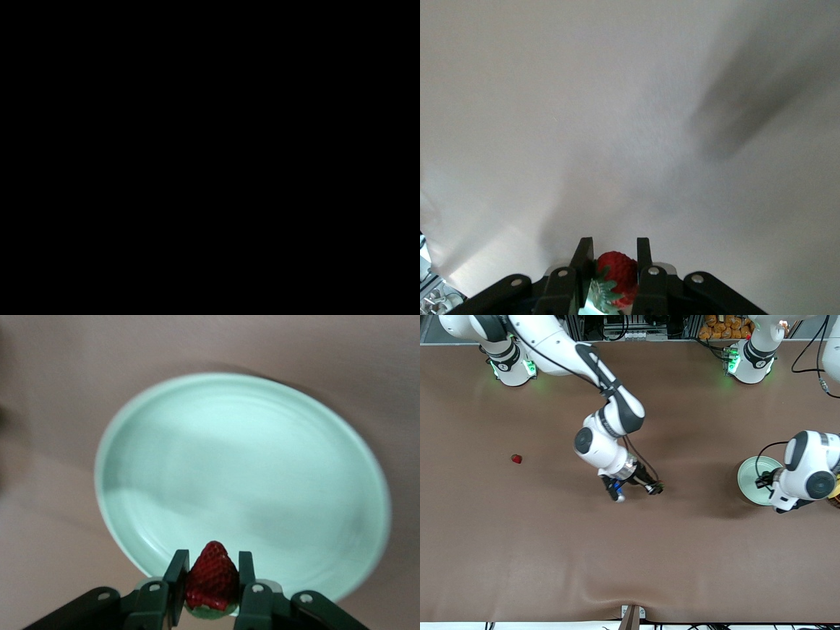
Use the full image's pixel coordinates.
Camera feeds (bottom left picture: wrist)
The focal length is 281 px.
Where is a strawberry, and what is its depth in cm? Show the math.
Position in the image: (212, 582)
Opposite edges: (212, 541), (212, 618)
Apparent size = 618 − 541 = 77 px
True size ≈ 3.8 cm
Distance from the camera = focal length × true size ÷ apparent size = 281 × 3.8 ÷ 77 = 13.9 cm
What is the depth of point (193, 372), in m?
0.18
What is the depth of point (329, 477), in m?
0.18
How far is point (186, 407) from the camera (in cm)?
18.0
